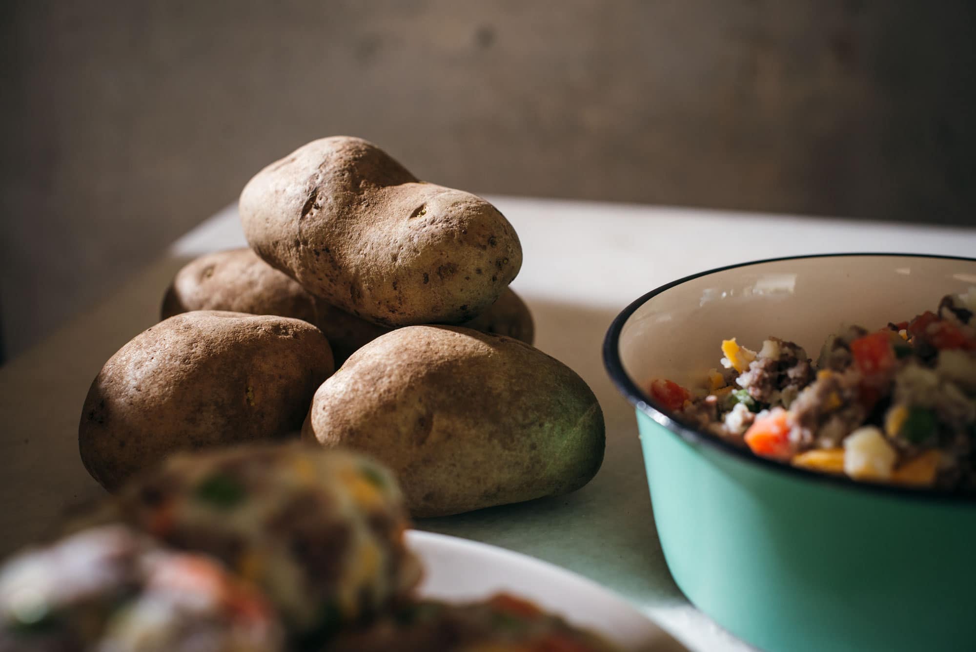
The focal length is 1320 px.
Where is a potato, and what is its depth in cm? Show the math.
Location: (293, 302)
Edges: (172, 284), (533, 331)
Apparent size = √((533 − 172)² + (331 − 284)²) = 364 px
Real size ≈ 14.0 cm
Depth = focal length × real size ÷ apparent size = 1320 × 14.0 ÷ 364 = 50.8 cm
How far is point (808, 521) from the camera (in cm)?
34.5
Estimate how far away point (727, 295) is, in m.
0.448
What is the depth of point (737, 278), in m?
0.451
